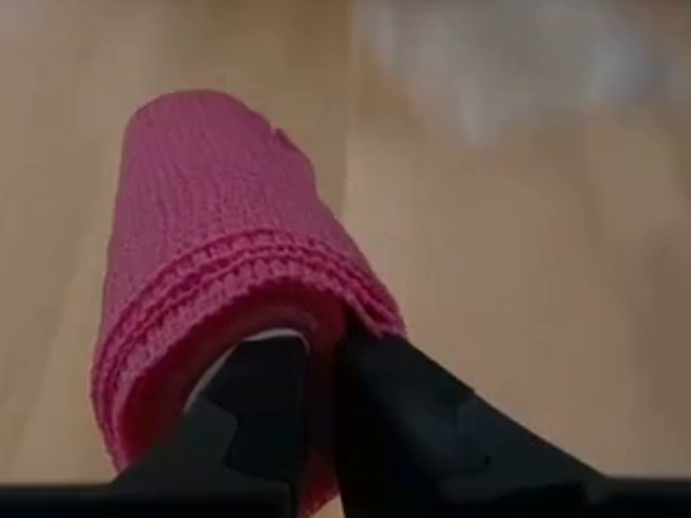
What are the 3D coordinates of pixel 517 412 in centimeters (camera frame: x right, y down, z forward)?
(7.0, 6.3, 31.5)

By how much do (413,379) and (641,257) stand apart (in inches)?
12.60

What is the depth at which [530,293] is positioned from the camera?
35.3 cm

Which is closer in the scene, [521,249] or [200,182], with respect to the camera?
[200,182]

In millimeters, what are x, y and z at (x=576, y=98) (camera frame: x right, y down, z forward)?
(135, -96, 442)

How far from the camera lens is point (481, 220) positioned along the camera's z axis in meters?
0.378

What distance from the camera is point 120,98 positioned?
1.370 feet

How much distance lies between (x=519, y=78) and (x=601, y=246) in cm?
13.0

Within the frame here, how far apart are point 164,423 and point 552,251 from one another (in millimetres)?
302

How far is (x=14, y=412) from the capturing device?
0.294 m

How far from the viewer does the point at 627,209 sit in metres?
0.391

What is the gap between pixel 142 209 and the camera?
0.396ft

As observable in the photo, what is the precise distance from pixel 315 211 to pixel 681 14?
47.6cm

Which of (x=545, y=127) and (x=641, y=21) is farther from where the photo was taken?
(x=641, y=21)

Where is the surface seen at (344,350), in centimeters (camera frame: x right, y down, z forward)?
(0.0, 1.1, 9.0)

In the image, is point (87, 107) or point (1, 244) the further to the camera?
point (87, 107)

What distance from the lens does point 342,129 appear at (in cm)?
41.2

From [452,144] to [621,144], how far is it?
9.4cm

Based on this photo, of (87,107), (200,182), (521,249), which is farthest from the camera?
(87,107)

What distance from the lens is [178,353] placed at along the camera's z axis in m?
0.093

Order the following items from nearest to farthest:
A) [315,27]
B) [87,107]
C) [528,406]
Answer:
[528,406] → [87,107] → [315,27]

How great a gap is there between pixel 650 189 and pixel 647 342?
0.097 m

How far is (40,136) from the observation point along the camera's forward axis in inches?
15.54
